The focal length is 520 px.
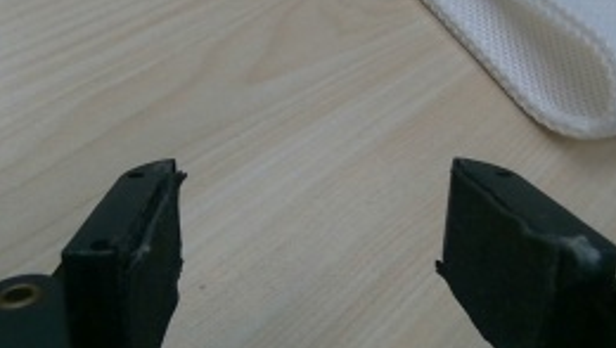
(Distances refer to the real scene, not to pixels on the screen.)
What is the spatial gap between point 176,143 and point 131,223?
0.379 feet

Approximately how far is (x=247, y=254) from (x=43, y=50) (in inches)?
4.67

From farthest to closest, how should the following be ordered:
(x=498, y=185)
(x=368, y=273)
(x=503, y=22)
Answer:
(x=503, y=22) > (x=368, y=273) > (x=498, y=185)

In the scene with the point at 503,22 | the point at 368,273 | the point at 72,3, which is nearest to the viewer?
the point at 368,273

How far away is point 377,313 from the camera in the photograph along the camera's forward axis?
0.164 meters

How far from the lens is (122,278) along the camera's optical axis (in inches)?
2.62

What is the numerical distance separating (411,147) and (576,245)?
0.445ft

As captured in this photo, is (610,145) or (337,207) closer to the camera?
(337,207)

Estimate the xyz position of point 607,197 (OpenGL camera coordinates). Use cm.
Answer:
(11.9, -0.9, -21.3)

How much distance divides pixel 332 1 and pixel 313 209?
12.0 centimetres

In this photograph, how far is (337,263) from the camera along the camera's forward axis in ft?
0.559

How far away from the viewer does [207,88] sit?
0.665 ft

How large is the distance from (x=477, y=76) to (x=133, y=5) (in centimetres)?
15.8

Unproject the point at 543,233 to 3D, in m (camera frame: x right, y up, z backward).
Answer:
(0.033, -0.008, -0.075)

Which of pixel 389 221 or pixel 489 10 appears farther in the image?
pixel 489 10

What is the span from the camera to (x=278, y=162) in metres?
0.189

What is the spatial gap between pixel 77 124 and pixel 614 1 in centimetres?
28.5

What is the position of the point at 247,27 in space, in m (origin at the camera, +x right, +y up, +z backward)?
(-0.027, 0.066, -0.229)

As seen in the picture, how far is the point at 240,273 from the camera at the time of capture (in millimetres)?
162

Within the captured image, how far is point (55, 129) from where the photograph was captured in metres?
0.178

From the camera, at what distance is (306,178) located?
18.7 cm

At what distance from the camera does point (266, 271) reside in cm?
16.4

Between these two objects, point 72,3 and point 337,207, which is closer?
point 337,207
